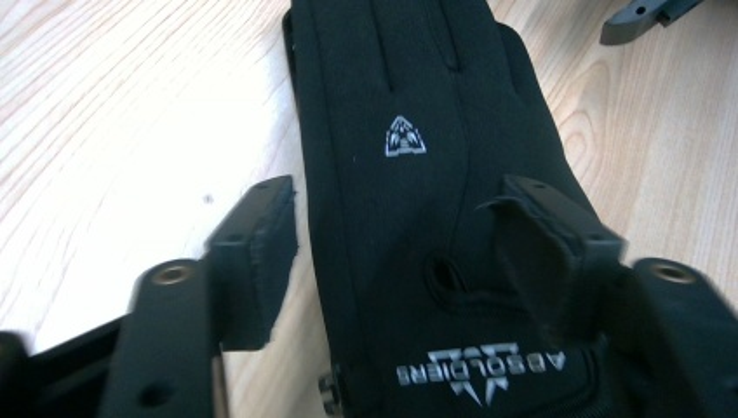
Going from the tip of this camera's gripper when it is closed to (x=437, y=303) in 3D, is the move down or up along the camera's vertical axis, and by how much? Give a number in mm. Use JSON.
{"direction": "down", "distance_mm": 24}

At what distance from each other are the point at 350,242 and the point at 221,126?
3.06 inches

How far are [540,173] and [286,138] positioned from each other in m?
0.10

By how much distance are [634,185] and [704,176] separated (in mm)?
42

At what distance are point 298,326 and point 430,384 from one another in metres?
0.05

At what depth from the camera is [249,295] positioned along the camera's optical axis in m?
0.07

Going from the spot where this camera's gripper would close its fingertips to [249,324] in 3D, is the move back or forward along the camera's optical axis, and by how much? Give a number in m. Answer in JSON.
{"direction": "back", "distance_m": 0.037}

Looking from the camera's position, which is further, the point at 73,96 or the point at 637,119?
the point at 637,119

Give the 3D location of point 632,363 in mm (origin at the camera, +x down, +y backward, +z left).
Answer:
(26, -63, -45)

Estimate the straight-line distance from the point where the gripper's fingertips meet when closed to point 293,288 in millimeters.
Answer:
51

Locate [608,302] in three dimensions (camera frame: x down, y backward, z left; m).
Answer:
(0.018, -0.073, -0.046)

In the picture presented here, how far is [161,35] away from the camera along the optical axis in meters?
0.16

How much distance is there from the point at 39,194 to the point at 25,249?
20 mm

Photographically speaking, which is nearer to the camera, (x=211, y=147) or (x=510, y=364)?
(x=510, y=364)

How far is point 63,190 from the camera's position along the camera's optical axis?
133mm

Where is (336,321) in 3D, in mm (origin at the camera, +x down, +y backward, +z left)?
(31, -103, 9)

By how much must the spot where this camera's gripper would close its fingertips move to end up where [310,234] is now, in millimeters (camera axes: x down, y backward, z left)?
(6, -9, 28)

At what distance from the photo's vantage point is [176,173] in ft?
0.46

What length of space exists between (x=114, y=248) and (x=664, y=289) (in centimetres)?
15.2

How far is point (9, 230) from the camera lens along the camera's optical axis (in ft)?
0.41

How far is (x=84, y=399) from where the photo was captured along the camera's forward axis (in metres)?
0.06

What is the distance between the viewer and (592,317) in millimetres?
74

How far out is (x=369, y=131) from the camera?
13.7cm

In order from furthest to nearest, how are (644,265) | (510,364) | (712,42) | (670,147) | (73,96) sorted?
1. (712,42)
2. (670,147)
3. (73,96)
4. (510,364)
5. (644,265)

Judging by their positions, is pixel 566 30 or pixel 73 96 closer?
pixel 73 96

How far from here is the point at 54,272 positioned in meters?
0.12

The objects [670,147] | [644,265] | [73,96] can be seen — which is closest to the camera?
[644,265]
